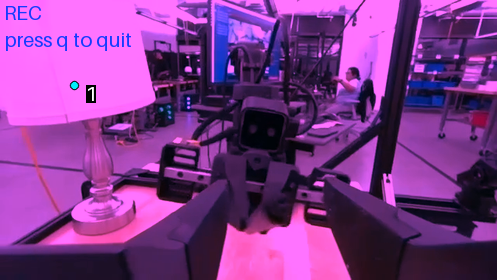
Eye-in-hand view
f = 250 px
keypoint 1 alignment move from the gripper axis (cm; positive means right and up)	[-29.2, 0.5]
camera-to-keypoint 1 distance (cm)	39.6
